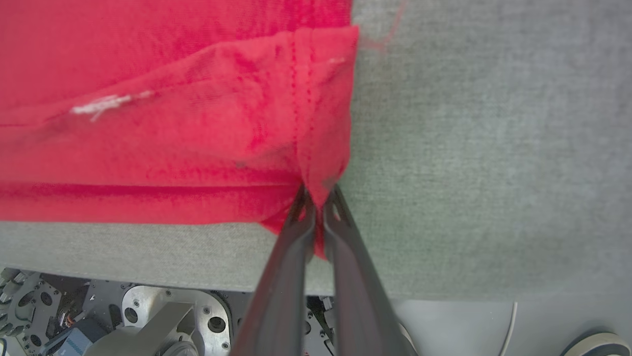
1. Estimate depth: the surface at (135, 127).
The surface at (135, 127) sits about 93 millimetres away.
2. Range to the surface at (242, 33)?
Around 82 millimetres.
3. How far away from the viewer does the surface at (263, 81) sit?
84 millimetres or so.
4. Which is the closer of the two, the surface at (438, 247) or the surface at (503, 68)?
The surface at (503, 68) is nearer.
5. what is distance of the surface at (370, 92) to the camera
It's 86 millimetres away.
